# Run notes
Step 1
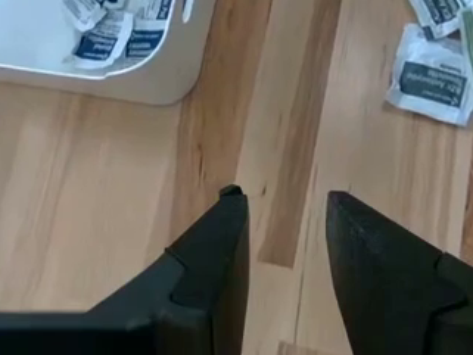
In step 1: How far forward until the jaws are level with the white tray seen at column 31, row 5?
25.2 cm
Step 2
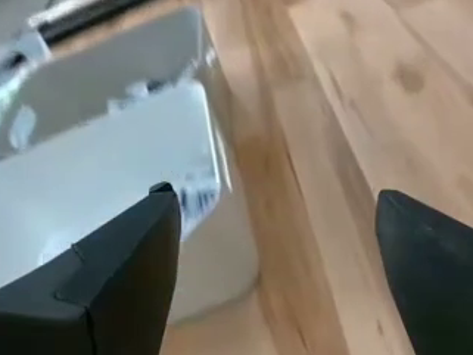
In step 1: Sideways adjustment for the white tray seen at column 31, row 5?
Left 16.4 cm
